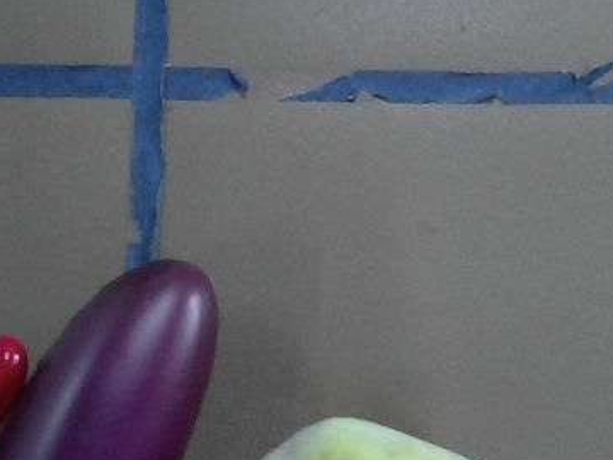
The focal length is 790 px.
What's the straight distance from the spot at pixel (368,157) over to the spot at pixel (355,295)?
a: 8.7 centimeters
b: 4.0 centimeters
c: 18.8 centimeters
b
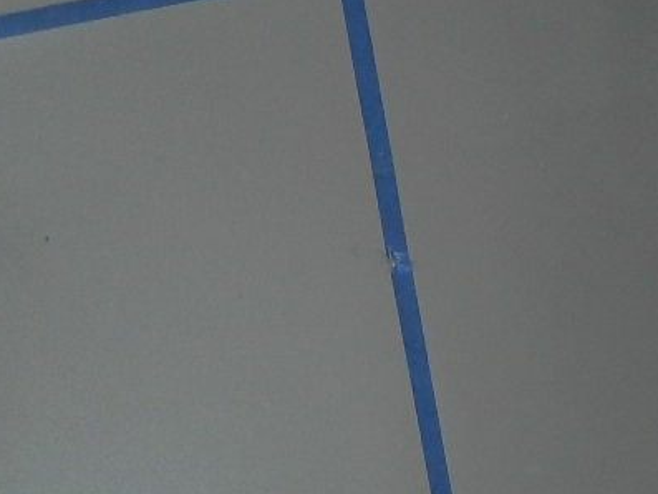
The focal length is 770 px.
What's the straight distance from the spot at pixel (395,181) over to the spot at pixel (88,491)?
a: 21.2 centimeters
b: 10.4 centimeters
a
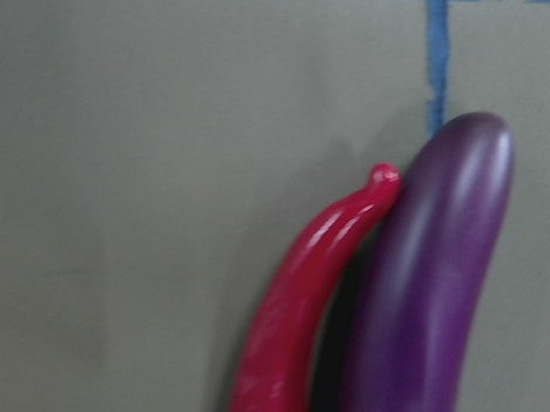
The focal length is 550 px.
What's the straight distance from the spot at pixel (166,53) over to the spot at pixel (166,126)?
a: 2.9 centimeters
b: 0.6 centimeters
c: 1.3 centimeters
a
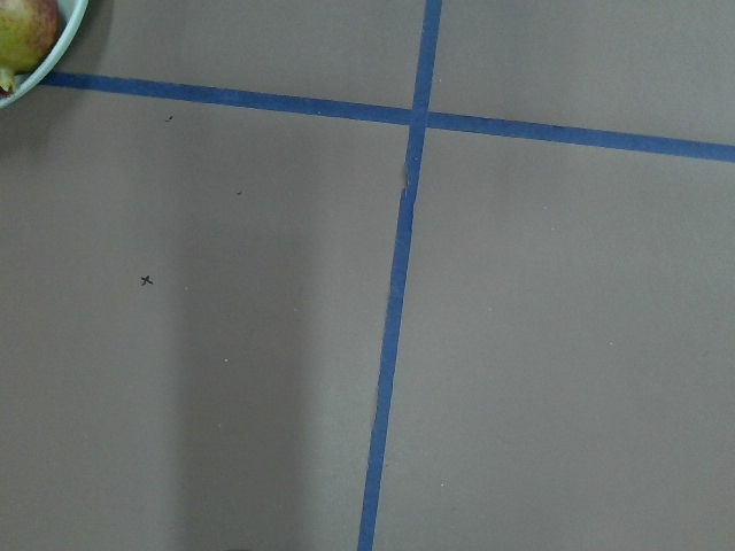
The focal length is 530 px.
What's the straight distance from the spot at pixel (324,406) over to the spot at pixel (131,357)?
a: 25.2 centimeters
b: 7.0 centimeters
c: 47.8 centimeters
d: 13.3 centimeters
d
